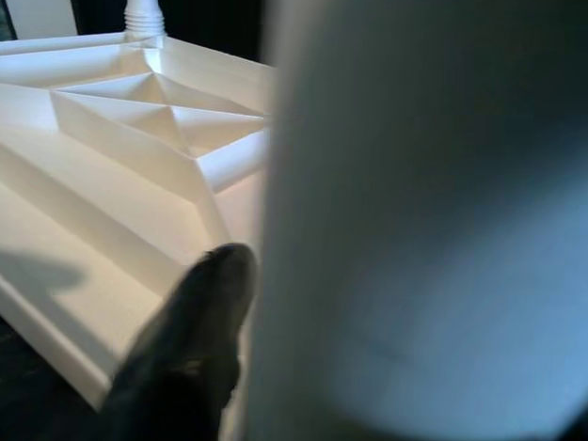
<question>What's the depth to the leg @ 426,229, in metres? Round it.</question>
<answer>That's 0.07 m.</answer>
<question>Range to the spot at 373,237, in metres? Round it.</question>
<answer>I'd say 0.07 m.</answer>
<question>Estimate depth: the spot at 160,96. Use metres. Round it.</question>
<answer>0.36 m or so.</answer>
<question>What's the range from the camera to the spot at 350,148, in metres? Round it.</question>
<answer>That's 0.08 m.</answer>
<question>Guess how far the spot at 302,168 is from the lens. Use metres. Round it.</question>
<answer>0.08 m.</answer>
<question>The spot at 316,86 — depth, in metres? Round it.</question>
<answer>About 0.08 m.</answer>
